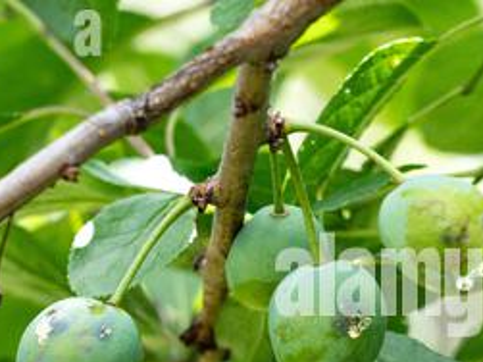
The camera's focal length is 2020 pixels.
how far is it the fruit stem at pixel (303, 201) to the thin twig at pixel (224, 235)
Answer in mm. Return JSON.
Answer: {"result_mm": 26}
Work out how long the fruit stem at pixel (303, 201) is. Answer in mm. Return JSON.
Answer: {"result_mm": 25}
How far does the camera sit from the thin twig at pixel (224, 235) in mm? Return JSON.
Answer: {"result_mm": 409}
